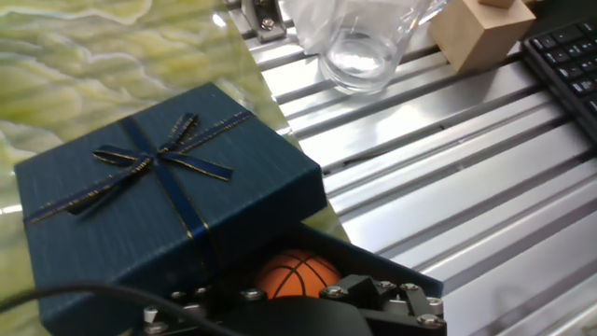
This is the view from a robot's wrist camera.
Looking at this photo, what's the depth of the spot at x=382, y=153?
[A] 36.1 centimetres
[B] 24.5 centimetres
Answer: [A] 36.1 centimetres
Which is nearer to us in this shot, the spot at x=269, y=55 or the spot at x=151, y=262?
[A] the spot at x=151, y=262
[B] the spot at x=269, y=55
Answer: [A] the spot at x=151, y=262
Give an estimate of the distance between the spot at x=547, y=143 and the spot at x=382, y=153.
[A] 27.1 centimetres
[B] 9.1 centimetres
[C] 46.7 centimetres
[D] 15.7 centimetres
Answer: [D] 15.7 centimetres
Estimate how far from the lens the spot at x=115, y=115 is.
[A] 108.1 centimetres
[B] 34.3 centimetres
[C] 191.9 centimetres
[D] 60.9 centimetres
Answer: [B] 34.3 centimetres
